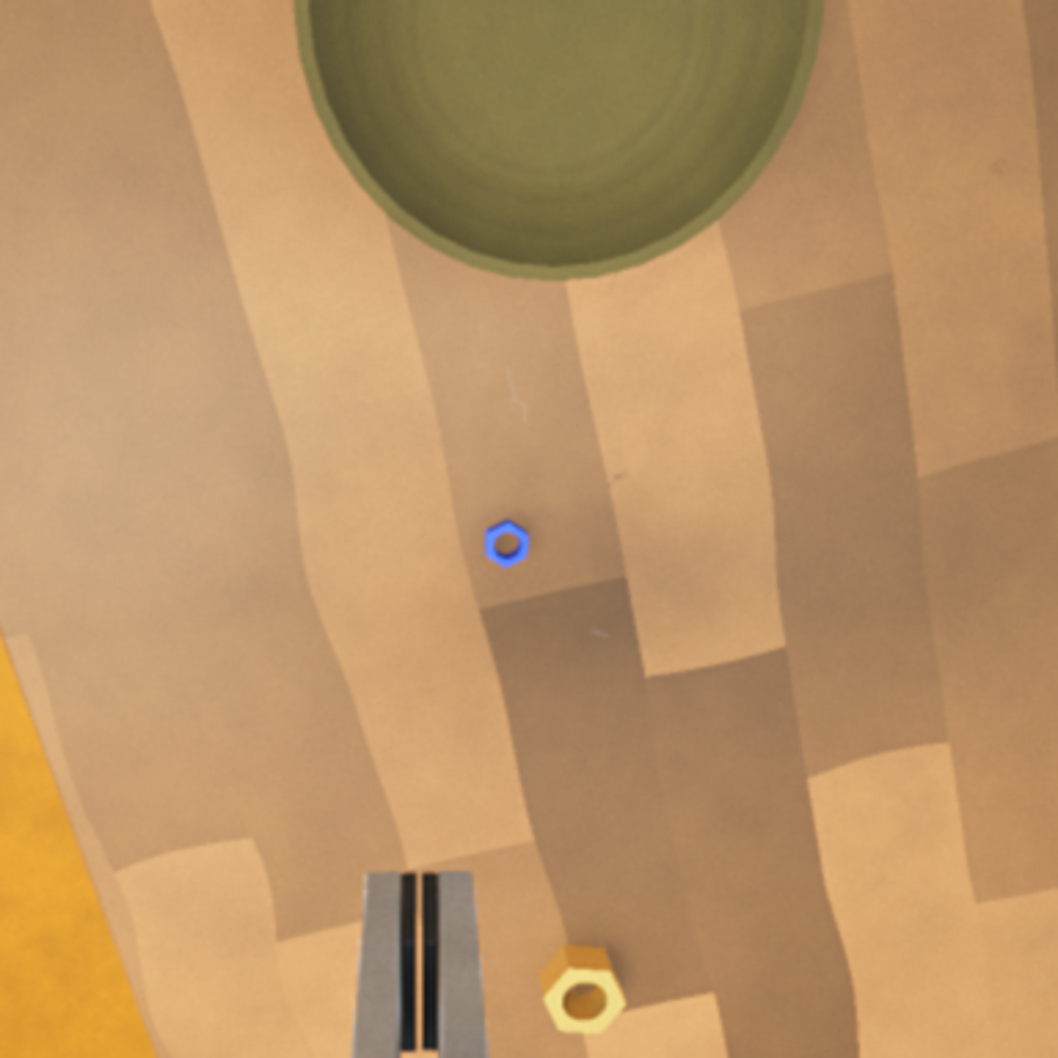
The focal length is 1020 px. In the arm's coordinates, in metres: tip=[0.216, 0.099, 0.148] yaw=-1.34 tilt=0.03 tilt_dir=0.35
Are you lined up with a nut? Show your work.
Nut: pixel (513, 555)
Spot straight below the gripper: (421, 648)
Gap right in the image ≈ 0.023 m
Gap up in the image ≈ 0.025 m
Image right, in the arm's axes = (cos(yaw), sin(yaw)) = (cos(-1.34), sin(-1.34)) = (0.229, -0.973)
Image up, in the arm's axes = (-sin(yaw), cos(yaw)) = (0.973, 0.229)
Move = gap right · image right + gap up · image up = 0.023 · (0.229, -0.973) + 0.025 · (0.973, 0.229) = (0.030, -0.017) m
New position = tip + move = (0.216, 0.099) + (0.030, -0.017) = (0.246, 0.082) m
Length of the move = √(0.030² + (-0.017)²) = 0.034 m
Lined up (within 0.02 m)? 0.034 ≥ 0.02, so no
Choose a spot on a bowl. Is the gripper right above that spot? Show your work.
Bowl: pixel (557, 119)
Spot straight below the gripper: (421, 648)
Gap right in the image ≈ 0.030 m
Gap up in the image ≈ 0.124 m
Image right, in the arm's axes = (cos(yaw), sin(yaw)) = (cos(-1.34), sin(-1.34)) = (0.229, -0.973)
Image up, in the arm's axes = (-sin(yaw), cos(yaw)) = (0.973, 0.229)
Move = gap right · image right + gap up · image up = 0.030 · (0.229, -0.973) + 0.124 · (0.973, 0.229) = (0.128, -0.001) m
New position = tip + move = (0.216, 0.099) + (0.128, -0.001) = (0.344, 0.098) m
Length of the move = √(0.128² + (-0.001)²) = 0.128 m
Lined up (within 0.02 m)? 0.128 ≥ 0.02, so no
